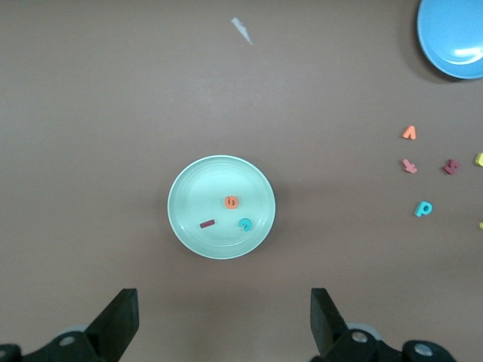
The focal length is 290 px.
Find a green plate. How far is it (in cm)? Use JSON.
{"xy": [200, 190], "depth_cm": 55.0}
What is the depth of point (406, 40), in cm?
52.4
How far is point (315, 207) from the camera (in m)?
0.569
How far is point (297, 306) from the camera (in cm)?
60.2
